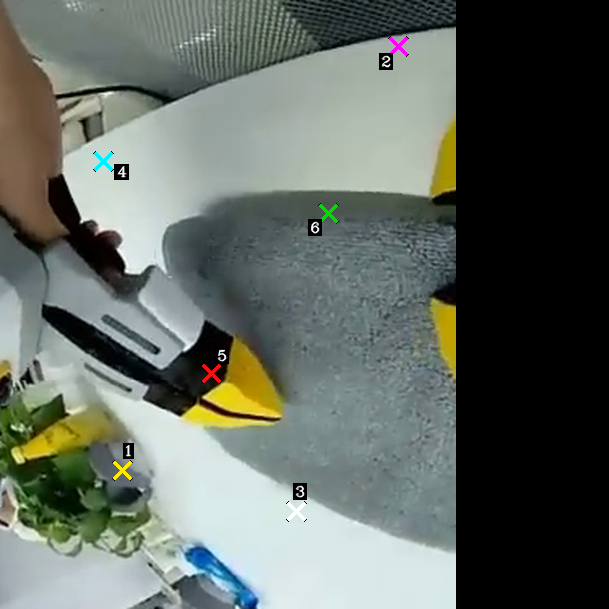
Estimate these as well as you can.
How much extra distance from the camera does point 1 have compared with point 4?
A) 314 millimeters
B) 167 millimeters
B
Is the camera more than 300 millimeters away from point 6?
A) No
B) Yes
A
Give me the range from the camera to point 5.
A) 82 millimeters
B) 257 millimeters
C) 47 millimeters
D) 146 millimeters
D
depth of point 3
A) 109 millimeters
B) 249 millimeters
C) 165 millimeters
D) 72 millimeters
B
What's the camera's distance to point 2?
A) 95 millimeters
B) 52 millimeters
A
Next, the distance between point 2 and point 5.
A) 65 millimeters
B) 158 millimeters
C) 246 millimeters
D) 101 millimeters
B
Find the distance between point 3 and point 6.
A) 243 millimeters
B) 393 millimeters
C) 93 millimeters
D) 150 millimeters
A
